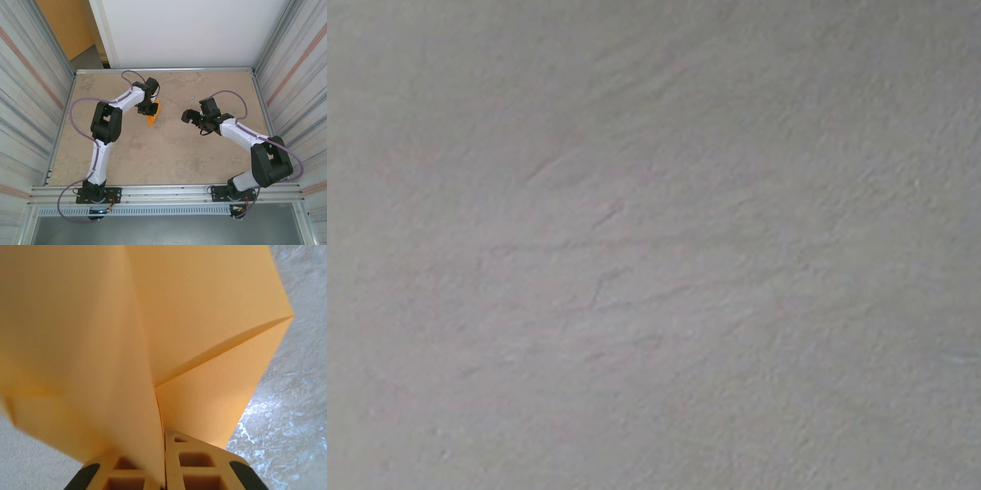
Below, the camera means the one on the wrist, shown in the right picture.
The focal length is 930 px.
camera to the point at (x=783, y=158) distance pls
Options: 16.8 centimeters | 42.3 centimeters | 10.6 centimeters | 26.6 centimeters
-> 16.8 centimeters
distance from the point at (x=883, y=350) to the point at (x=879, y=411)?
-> 1.0 centimeters.
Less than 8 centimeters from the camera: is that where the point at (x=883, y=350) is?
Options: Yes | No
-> No
